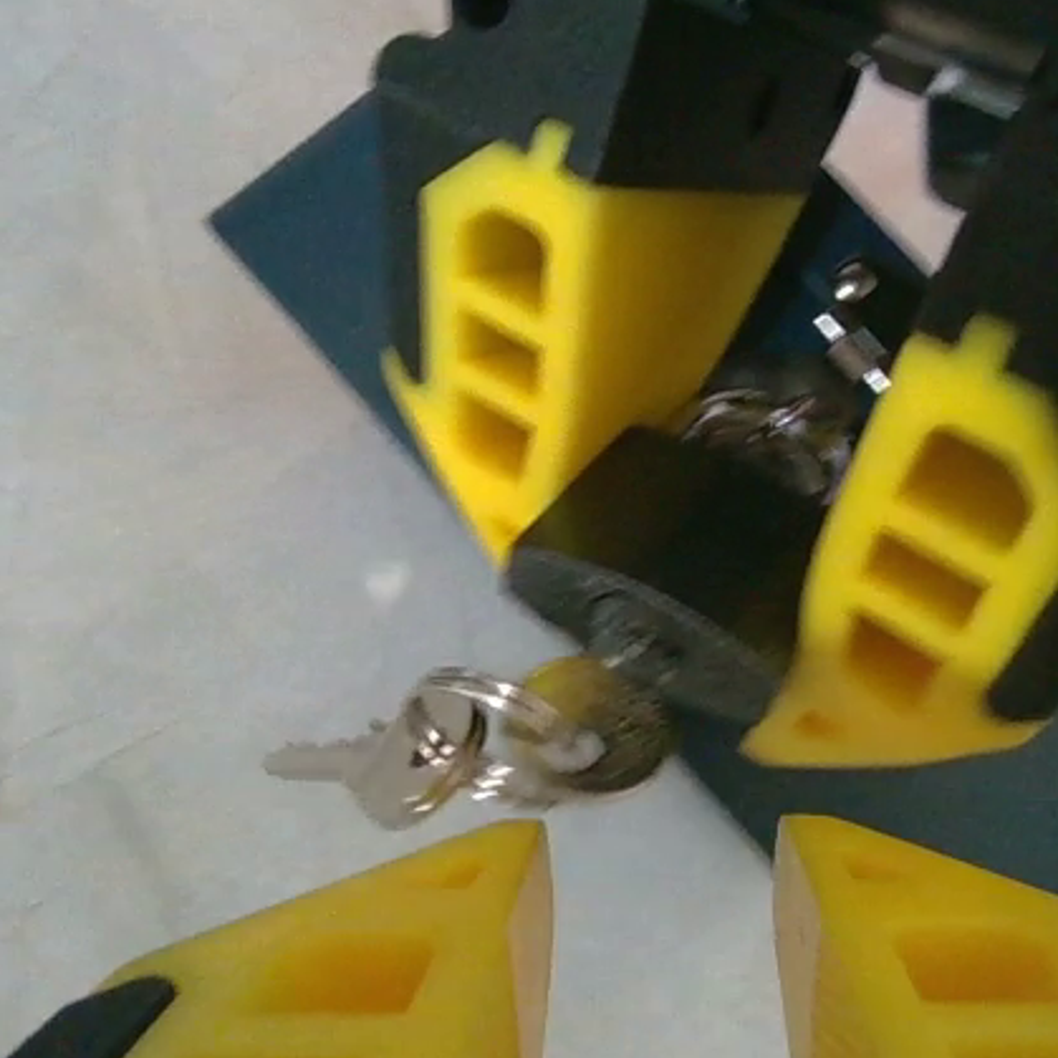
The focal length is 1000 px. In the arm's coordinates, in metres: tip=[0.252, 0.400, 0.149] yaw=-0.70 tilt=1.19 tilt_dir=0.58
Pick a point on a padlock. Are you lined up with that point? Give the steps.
Padlock: pixel (655, 551)
Spot straight below the gripper: (244, 1047)
Offset right in the image ≈ -0.005 m, after correcting for the viewing angle (in raw pixels, the point is right of the landing spot)
Offset up in the image ≈ 0.031 m
Image right, in the arm's axes = (cos(yaw), sin(yaw)) = (cos(-0.70), sin(-0.70)) = (0.765, -0.644)
Image up, in the arm's axes = (-sin(yaw), cos(yaw)) = (0.644, 0.765)
Move = offset right * image right + offset up * image up = -0.005 * (0.765, -0.644) + 0.031 * (0.644, 0.765) = (0.016, 0.027) m
Goal = tip + move = (0.252, 0.400) + (0.016, 0.027) = (0.268, 0.427) m
Length of the move = sqrt(0.016^2 + 0.027^2) = 0.031 m
Lined up (within 0.02 m)? 0.031 >= 0.02, so no
